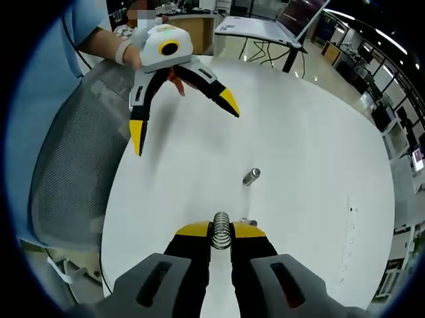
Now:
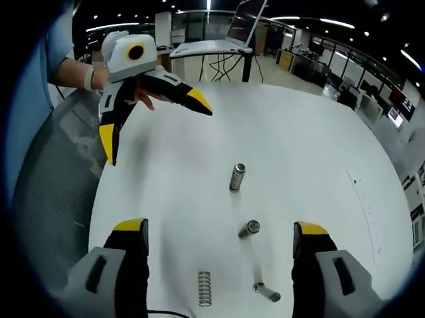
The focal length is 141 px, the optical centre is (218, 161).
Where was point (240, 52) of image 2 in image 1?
[288, 45]
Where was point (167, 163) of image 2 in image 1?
[192, 145]
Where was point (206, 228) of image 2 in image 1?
[212, 212]
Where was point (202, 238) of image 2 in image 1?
[207, 219]
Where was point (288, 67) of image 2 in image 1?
[333, 61]
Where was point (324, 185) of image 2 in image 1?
[322, 204]
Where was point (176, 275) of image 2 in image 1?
hidden
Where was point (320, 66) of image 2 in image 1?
[364, 72]
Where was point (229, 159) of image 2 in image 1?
[248, 155]
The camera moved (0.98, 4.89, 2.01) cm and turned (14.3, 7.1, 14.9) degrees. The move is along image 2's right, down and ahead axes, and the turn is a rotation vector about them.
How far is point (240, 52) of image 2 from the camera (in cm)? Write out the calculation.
Same point in image 1: (288, 45)
Lens distortion: too large to triangulate
Estimated depth ~ 34.3 cm
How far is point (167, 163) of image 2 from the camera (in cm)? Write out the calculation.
Same point in image 1: (192, 145)
Lens distortion: small
Corrected for the turn = (192, 145) rotated by (-14.3, -7.1, -14.9) degrees = (174, 190)
Disparity in y = 190 - 163 = 27 px
Pixels from centre = 190 - 161 = 29 px
Depth = (focal length * move down - pixels from centre * move ahead) / disparity = (141 * 4.89 - 29 * 2.01) / 27 = (689.49 - 58.29) / 27 = 631.2 / 27 = 23.4 cm
